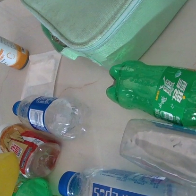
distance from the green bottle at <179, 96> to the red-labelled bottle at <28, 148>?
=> 8.7 in
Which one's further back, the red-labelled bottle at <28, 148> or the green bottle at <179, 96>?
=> the red-labelled bottle
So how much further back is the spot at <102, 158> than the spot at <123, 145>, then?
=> 2.7 in
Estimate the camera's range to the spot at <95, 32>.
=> 8.1 in
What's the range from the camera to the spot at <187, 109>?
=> 6.6 in
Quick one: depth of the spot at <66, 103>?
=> 10.2 in
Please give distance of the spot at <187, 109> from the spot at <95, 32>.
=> 5.0 in
